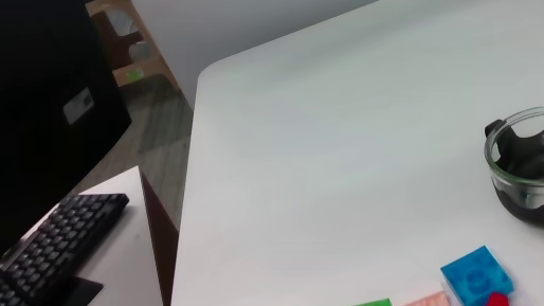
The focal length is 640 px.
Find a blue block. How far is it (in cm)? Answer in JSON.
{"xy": [476, 275], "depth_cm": 38.1}
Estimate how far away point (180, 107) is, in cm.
226.4
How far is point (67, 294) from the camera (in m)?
0.813
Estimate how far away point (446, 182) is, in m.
0.468
